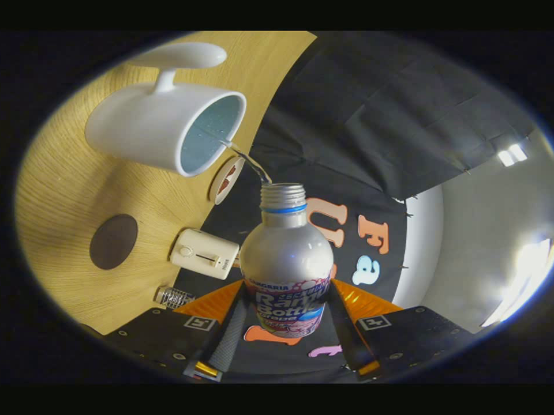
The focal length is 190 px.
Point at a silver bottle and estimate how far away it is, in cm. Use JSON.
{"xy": [287, 258], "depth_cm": 10.4}
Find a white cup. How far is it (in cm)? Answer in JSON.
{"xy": [156, 124], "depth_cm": 5.3}
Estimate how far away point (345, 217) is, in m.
1.014
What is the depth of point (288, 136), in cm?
88.1
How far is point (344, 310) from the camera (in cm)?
9.5
